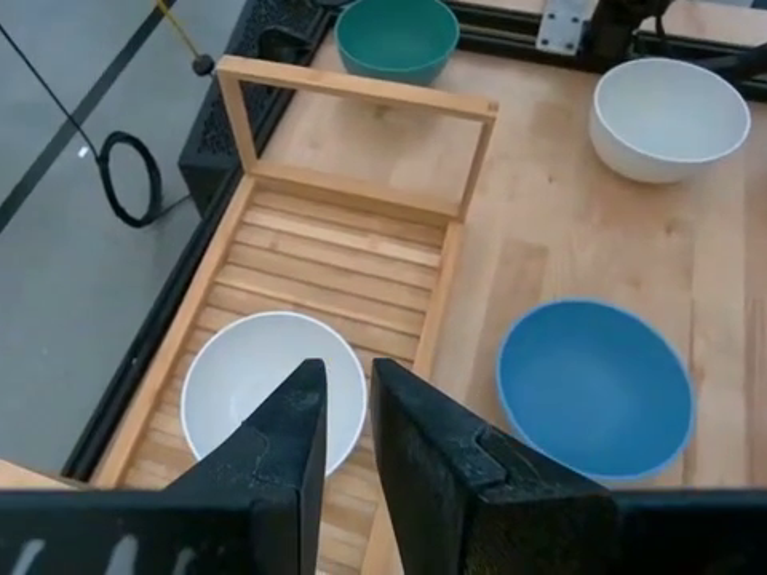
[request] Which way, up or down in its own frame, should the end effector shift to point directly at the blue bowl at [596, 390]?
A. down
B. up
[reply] A. down
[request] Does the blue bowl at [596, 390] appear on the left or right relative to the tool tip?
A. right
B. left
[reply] A. right
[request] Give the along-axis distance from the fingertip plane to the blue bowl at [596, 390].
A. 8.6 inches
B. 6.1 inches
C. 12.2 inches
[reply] C. 12.2 inches
